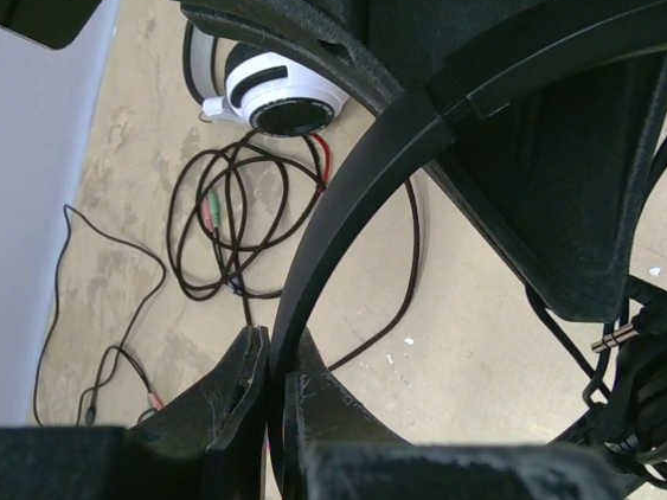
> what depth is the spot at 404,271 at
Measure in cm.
39.6 cm
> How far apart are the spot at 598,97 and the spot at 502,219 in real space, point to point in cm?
2.9 cm
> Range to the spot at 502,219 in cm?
10.8 cm
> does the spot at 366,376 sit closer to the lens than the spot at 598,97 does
no
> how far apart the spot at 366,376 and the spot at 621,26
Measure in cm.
35.7 cm
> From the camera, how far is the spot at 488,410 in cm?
35.7 cm
